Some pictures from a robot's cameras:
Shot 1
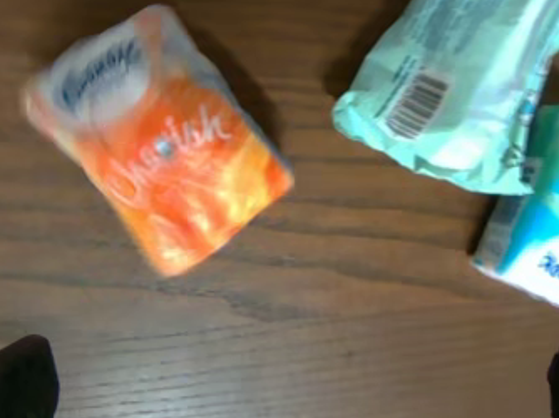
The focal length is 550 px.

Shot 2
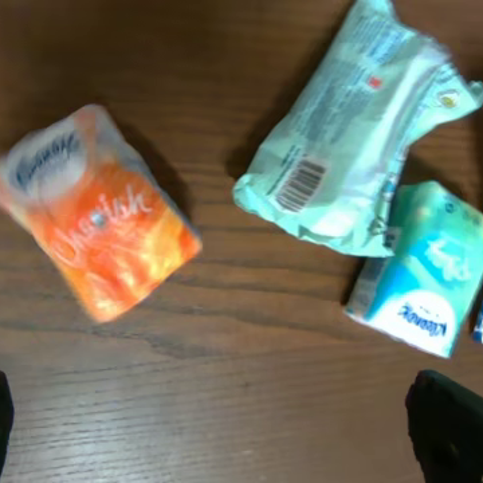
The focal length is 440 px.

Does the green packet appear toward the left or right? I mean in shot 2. Right
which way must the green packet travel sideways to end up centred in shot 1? Left
